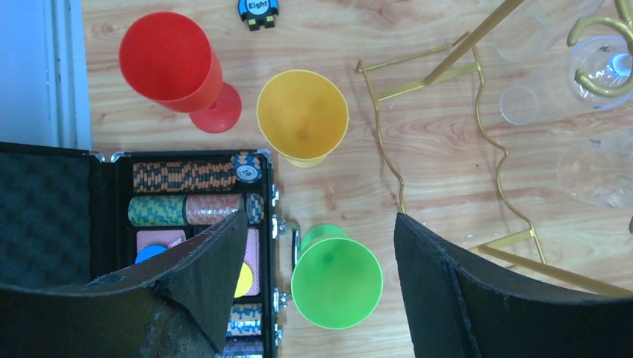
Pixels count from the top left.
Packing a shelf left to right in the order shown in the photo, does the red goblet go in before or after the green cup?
before
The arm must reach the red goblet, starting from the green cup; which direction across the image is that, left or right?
left
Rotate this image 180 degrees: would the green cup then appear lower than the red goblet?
no
